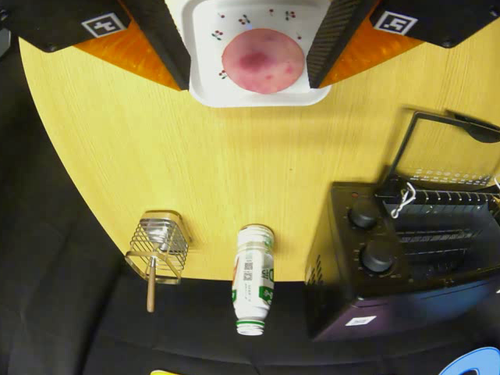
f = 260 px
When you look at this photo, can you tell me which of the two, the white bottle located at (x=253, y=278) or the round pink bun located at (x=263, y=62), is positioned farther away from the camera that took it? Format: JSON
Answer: {"value": "white bottle"}
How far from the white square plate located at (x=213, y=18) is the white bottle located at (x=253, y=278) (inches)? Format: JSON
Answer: {"value_in": 15.2}
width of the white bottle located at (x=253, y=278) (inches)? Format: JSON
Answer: {"value_in": 2.4}
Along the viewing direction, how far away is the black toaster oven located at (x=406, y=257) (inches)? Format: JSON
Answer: {"value_in": 9.5}
